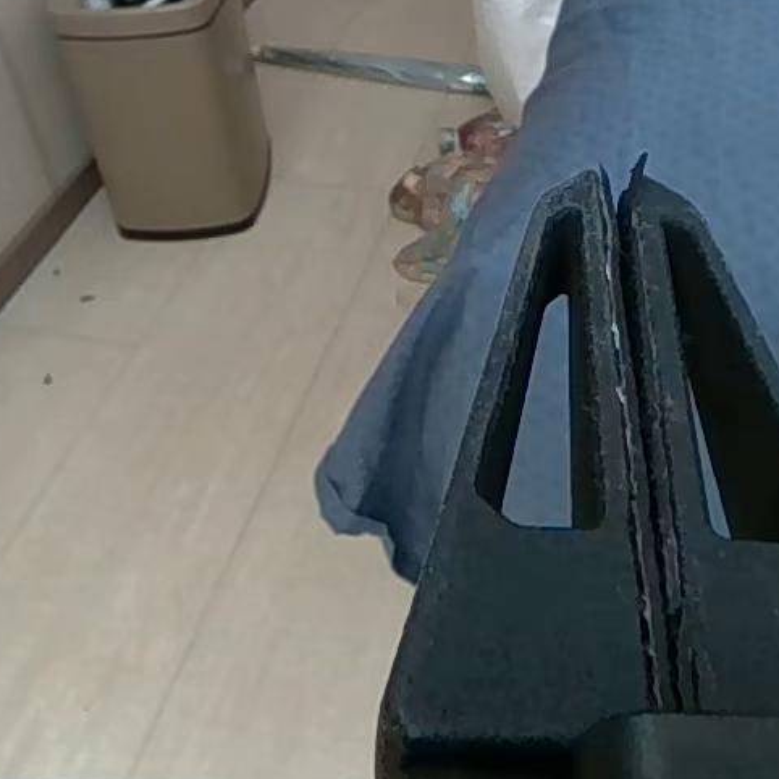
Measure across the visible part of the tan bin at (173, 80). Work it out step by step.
True size ~ 16.4 cm
Edge pixels: (80, 98), (252, 65)
Size in the image = sqrt((252 - 80)**2 + (98 - 65)**2) = 175 px
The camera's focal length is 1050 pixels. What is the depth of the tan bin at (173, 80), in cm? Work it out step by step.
Depth = focal length * true size / size in the image = 1050 * 16.4 / 175 = 98.4 cm
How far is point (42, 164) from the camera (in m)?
1.021
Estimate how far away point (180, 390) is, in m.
0.896
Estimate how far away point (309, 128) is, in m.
1.180
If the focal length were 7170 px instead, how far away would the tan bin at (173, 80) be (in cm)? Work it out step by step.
Depth = focal length * true size / size in the image = 7170 * 16.4 / 175 = 671.9 cm
